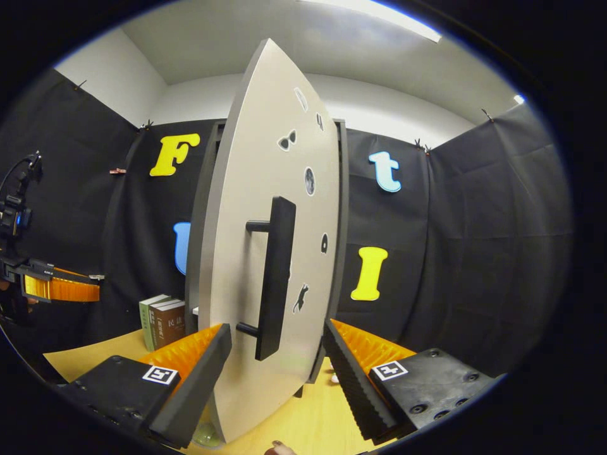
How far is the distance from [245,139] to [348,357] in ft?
0.69

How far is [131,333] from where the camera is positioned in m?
0.59

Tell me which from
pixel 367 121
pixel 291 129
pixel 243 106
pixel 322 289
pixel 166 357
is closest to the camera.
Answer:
pixel 166 357

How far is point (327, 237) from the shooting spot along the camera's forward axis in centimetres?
40.3

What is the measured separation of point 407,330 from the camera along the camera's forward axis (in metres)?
0.97

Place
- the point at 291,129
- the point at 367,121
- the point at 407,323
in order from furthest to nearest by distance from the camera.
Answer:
the point at 367,121, the point at 407,323, the point at 291,129

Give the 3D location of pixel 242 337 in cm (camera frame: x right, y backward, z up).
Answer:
(-5.6, -16.8, -12.5)

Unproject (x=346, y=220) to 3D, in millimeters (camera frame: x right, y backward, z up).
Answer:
(103, -471, 19)

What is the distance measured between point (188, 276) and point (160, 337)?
0.39 m

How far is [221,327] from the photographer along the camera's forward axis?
13.1 centimetres

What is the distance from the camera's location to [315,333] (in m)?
0.40

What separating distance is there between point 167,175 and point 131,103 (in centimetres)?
83.4

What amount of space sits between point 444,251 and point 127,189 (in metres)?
1.88

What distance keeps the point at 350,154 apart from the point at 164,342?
1.37 metres

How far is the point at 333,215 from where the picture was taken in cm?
44.0

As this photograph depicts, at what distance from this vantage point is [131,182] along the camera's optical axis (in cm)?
87.7

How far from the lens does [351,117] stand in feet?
3.78

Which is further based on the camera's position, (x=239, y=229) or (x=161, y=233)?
(x=161, y=233)

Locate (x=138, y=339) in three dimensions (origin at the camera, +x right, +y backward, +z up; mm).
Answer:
(-742, -564, -605)

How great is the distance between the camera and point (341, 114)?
1148 mm

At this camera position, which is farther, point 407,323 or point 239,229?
point 407,323

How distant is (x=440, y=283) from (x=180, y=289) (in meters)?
1.39

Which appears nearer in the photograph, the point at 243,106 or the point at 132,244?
the point at 243,106
